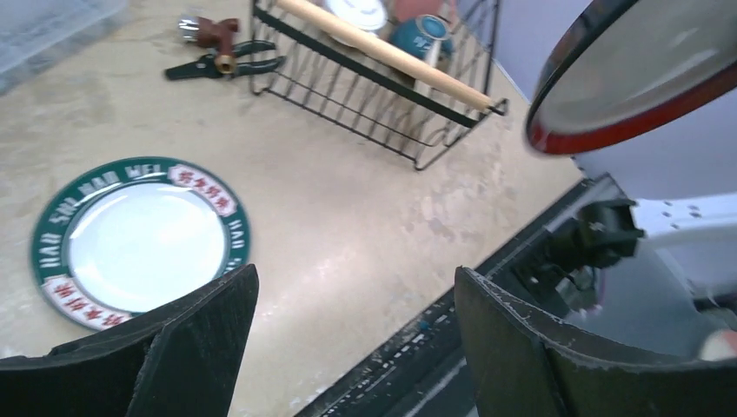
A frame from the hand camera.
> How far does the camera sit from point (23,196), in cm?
38.5
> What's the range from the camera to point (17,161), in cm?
39.6
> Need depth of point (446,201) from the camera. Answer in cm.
60.5
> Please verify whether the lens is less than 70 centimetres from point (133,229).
yes
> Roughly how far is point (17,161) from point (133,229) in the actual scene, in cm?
13.9
